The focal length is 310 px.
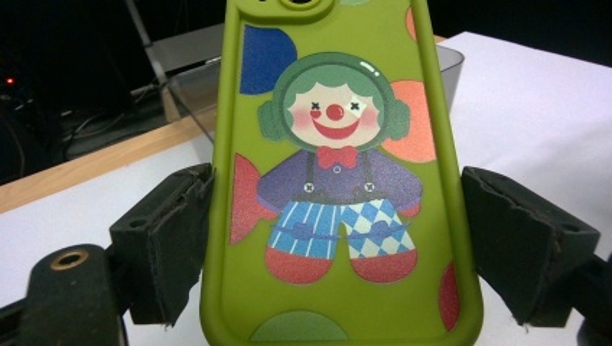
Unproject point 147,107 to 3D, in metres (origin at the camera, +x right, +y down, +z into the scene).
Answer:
(-0.919, -0.384, 1.812)

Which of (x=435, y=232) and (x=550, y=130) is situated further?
(x=550, y=130)

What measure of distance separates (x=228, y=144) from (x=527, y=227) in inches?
3.01

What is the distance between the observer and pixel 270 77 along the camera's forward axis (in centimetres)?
10.0

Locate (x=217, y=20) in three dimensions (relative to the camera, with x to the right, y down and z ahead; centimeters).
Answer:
(-46.9, -80.6, 164.6)

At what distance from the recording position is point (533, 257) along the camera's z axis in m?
0.06

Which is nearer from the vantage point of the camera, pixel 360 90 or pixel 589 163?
pixel 360 90

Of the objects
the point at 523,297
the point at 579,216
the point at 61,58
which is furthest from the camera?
the point at 61,58

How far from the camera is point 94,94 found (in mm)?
1484

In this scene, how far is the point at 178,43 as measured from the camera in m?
1.52

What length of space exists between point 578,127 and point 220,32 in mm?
1632

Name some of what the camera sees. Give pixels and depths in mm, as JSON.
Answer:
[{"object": "case", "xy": [339, 179], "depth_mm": 89}]

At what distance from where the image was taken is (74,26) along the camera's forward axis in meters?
1.26

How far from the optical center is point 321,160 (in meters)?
0.09

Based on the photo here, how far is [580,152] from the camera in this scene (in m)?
0.31

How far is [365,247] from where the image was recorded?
84mm
